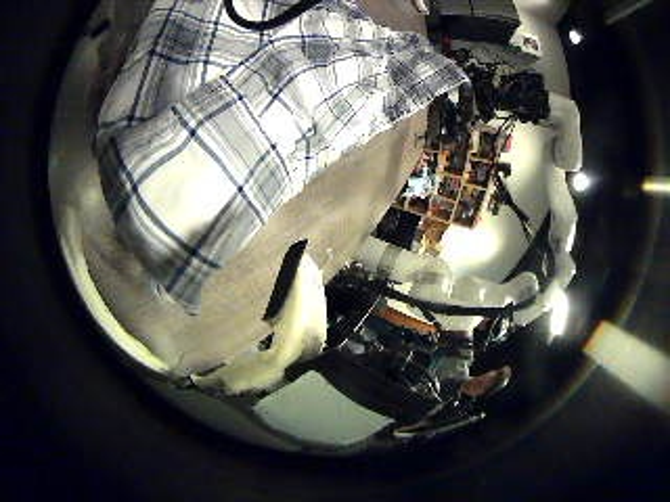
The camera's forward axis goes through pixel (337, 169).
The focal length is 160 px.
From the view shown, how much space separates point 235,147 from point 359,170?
0.209 m

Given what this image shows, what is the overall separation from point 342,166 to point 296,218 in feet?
0.316

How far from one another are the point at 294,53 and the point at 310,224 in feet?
0.625

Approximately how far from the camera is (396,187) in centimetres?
47.4

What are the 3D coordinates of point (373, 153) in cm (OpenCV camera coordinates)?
(6.9, -3.0, 29.6)

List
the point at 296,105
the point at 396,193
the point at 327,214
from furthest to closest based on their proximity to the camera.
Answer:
the point at 396,193
the point at 327,214
the point at 296,105

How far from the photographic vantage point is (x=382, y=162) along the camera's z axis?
0.337 meters

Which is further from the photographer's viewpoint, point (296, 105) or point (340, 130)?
point (340, 130)

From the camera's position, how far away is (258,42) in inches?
3.37

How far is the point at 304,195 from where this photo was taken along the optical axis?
0.180 metres

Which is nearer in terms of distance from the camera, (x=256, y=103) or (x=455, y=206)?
(x=256, y=103)

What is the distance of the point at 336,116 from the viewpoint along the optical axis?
0.525 ft

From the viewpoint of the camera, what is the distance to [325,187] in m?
0.206

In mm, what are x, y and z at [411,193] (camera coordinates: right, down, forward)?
(766, 251, 1543)

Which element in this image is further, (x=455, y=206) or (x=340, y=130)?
(x=455, y=206)

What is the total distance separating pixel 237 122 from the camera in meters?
0.081

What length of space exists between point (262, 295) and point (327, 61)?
27.8 centimetres

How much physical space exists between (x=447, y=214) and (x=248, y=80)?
293.5 centimetres

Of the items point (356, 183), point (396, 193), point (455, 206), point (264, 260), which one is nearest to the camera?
point (264, 260)

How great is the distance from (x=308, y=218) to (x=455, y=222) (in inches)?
105.76

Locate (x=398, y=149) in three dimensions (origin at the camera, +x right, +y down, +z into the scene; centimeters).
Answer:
(16.6, -5.4, 41.2)

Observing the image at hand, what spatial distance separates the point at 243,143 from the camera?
0.085 metres

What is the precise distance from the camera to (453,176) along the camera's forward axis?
1.863 m
